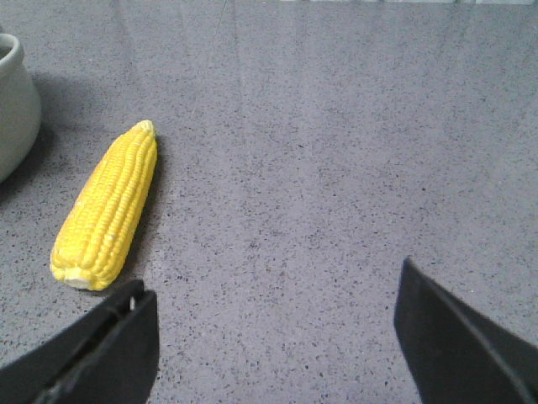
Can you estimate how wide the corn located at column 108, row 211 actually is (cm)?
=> 4.8cm
